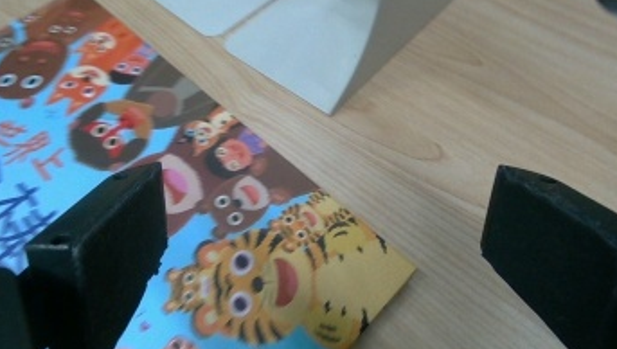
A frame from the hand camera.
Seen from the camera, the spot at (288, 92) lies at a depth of 206 millimeters.
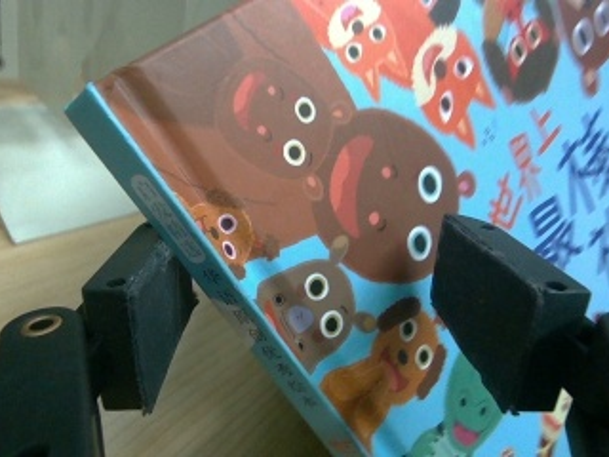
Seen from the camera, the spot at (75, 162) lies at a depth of 275 millimeters.
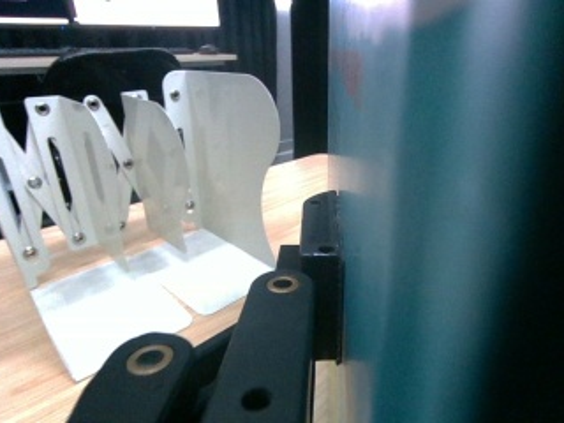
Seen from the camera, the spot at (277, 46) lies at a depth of 2373 millimeters.
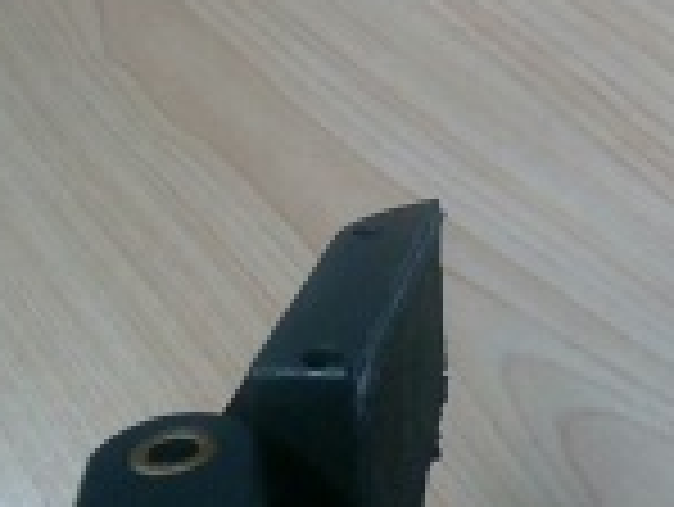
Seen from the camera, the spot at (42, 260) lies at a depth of 212 millimeters.
